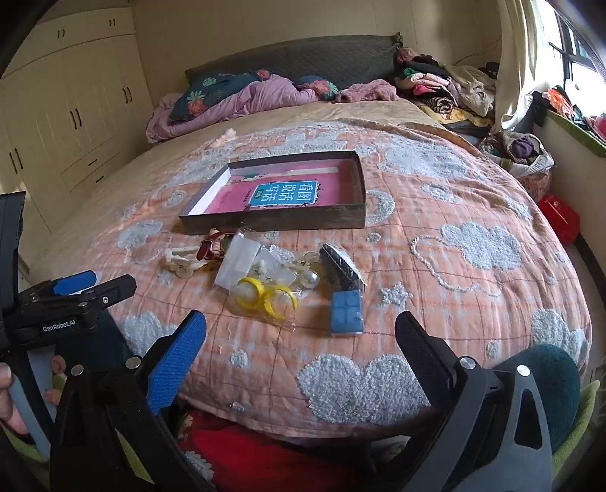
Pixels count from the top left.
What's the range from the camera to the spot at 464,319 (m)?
Approximately 0.199 m.
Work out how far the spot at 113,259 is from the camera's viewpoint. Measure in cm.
Approximately 37.1 cm.
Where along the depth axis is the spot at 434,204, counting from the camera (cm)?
Approximately 33.2 cm.
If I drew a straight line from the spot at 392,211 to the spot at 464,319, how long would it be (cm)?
Approximately 19.4 cm.
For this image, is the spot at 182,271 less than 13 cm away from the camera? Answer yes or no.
No.
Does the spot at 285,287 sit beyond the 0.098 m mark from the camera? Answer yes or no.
Yes.
